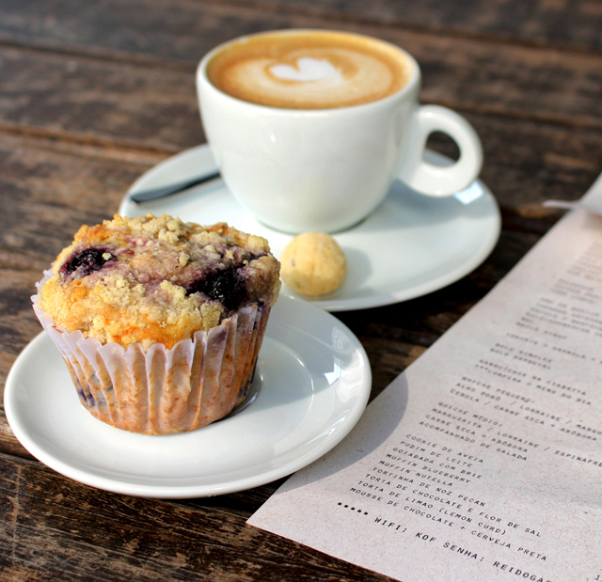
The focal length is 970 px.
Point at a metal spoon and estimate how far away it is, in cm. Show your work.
Position in the image: (172, 188)
Edges: (130, 199), (219, 174)
Span in the image = √((219 − 130)² + (199 − 174)²) = 92 px
True span ≈ 4.3 cm
Depth = focal length × true span / span in the image = 970 × 4.3 / 92 = 45.3 cm
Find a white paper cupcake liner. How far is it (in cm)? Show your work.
Position in the image: (163, 372)
Edges: (71, 374), (253, 370)
Span in the image = √((253 − 71)² + (374 − 370)²) = 182 px
True span ≈ 6.1 cm
Depth = focal length × true span / span in the image = 970 × 6.1 / 182 = 32.5 cm
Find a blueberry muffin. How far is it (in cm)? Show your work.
Position in the image: (159, 320)
Edges: (48, 331), (272, 305)
Span in the image = √((272 − 48)² + (331 − 305)²) = 226 px
True span ≈ 7.5 cm
Depth = focal length × true span / span in the image = 970 × 7.5 / 226 = 32.2 cm
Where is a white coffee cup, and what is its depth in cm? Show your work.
Position in the image: (329, 149)
Edges: (208, 140), (482, 154)
Span in the image = √((482 − 208)² + (154 − 140)²) = 274 px
True span ≈ 11.5 cm
Depth = focal length × true span / span in the image = 970 × 11.5 / 274 = 40.7 cm
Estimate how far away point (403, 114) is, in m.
0.406
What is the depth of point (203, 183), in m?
0.460
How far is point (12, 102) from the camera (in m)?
0.530
